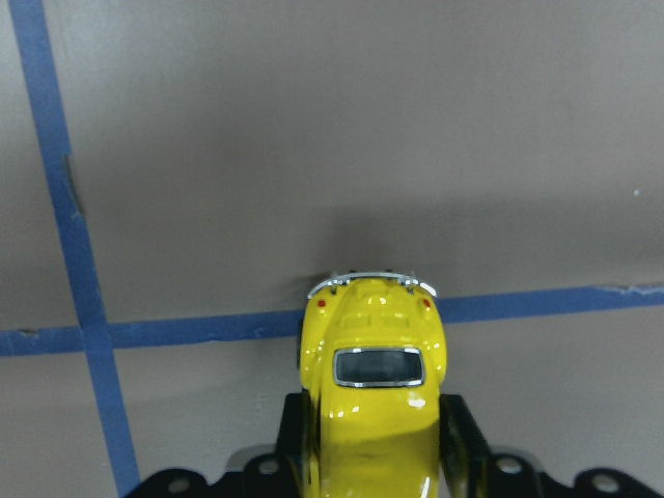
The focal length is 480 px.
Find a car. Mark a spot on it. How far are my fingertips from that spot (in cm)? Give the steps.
Where the fingertips would meet: at (371, 423), depth ≈ 16.0 cm
Car: at (371, 341), depth ≈ 14.1 cm
Ahead = object depth − fingertip depth = 14.1 − 16.0 = -1.9 cm
Right of the fingertips ≈ -0.1 cm
Down from the fingertips ≈ -3.1 cm
Distance = √(ahead² + right² + down²) = √((-1.9)² + (-0.1)² + (-3.1)²) = 3.6 cm
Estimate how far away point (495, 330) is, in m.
0.180
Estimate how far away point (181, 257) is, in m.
0.169
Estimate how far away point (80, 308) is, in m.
0.173
